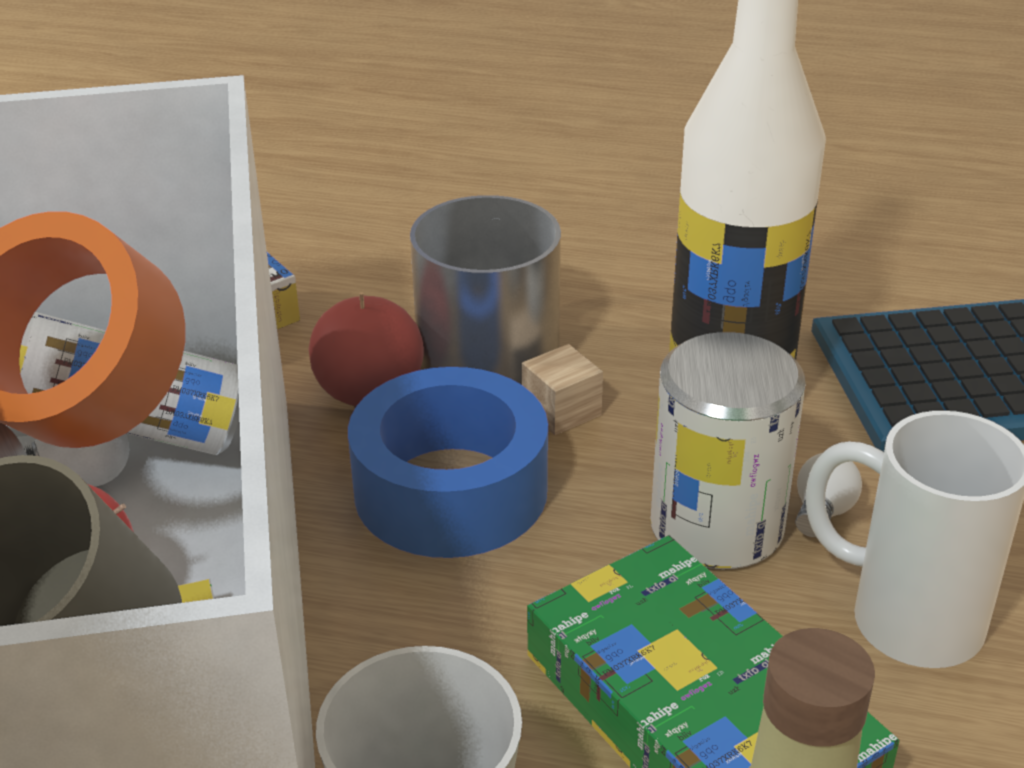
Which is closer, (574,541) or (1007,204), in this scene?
(574,541)

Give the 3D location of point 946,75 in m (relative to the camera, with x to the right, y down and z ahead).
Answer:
(0.387, -0.274, 1.266)

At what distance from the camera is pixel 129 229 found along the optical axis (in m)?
0.792

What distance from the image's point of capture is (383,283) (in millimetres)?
1000

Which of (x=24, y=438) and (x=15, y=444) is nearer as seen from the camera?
(x=15, y=444)

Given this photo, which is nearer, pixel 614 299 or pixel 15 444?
pixel 15 444

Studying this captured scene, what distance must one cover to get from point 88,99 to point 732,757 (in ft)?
1.515

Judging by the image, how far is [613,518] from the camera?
0.802 metres

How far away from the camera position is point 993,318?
0.928 metres

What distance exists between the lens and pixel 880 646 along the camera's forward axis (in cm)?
71.8

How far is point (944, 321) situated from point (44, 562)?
59.2 cm

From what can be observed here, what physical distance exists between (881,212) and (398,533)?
0.499 m

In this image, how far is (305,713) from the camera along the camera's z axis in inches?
24.39

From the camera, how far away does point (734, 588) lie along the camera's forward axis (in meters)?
0.757

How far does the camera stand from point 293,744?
0.482 meters

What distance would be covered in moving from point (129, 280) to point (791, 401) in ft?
1.065

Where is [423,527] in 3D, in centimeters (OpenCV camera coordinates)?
(-4.8, 7.7, 76.6)
